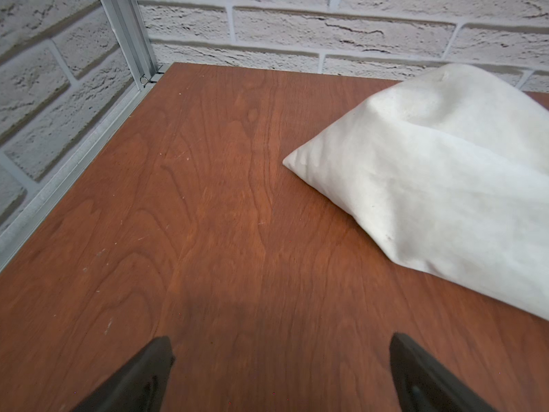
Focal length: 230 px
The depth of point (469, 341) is fourteen centimetres.
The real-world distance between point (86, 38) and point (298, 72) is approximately twenty-eight centimetres.
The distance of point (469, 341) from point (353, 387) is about eight centimetres.
